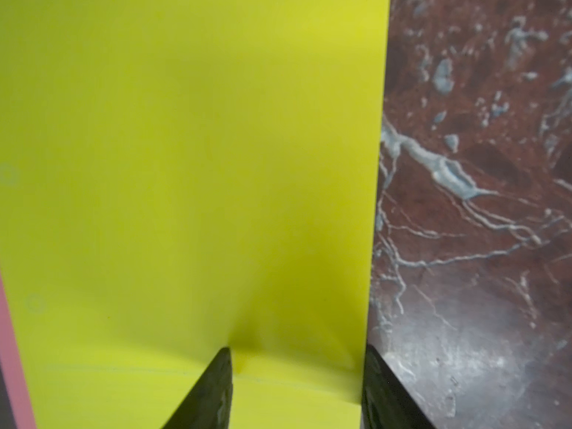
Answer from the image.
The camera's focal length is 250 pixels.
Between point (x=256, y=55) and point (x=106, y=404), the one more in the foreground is point (x=256, y=55).
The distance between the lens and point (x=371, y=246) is 0.085 m.
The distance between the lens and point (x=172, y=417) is 0.065 m.
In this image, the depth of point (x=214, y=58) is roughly 0.077 m.
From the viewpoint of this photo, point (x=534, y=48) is 0.070 m away.
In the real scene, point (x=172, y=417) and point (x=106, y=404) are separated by 0.067 m, point to point.
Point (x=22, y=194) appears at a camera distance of 0.094 m.
